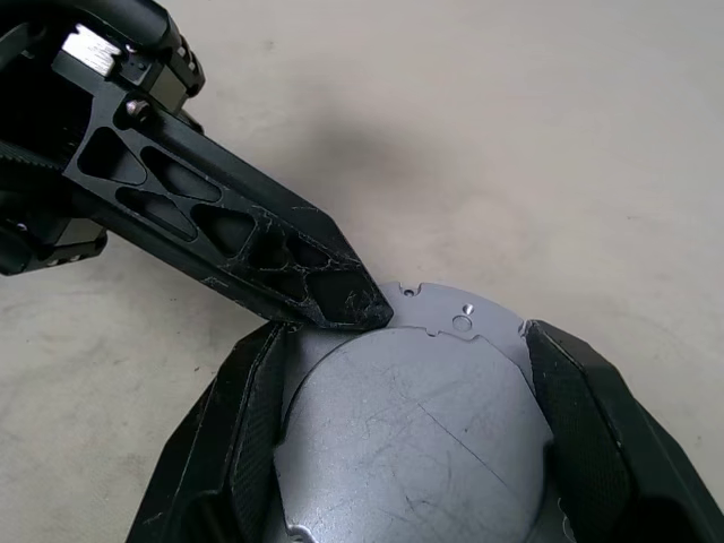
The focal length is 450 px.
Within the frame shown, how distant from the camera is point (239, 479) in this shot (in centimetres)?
6.6

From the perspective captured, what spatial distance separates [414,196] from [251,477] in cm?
11.8

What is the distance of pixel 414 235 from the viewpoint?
153 mm

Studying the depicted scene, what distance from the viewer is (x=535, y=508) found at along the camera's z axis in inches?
3.22

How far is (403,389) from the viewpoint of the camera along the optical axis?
0.09m

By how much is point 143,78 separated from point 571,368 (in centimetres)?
10.1

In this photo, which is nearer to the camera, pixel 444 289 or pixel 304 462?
pixel 304 462

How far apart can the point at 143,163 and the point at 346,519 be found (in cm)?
7.7

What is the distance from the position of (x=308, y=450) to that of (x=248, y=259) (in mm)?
40

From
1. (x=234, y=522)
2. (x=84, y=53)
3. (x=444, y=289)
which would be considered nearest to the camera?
(x=234, y=522)

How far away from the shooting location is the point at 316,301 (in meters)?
0.10

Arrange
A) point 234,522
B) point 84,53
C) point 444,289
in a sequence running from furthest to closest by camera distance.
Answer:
point 444,289
point 84,53
point 234,522

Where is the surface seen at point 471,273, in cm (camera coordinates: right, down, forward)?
(3.7, 0.1, 14.4)

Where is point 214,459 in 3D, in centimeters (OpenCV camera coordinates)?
(-2.1, 2.8, 6.5)

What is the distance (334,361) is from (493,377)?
3.5 centimetres

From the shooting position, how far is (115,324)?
5.32 inches

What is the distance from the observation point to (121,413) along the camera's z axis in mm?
119

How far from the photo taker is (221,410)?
7.2 cm

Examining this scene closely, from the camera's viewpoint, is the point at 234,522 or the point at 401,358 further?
the point at 401,358

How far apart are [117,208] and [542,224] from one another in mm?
133

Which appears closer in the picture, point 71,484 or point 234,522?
point 234,522

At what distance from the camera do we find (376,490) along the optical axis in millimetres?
82

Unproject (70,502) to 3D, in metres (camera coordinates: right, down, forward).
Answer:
(-0.068, 0.055, 0.105)
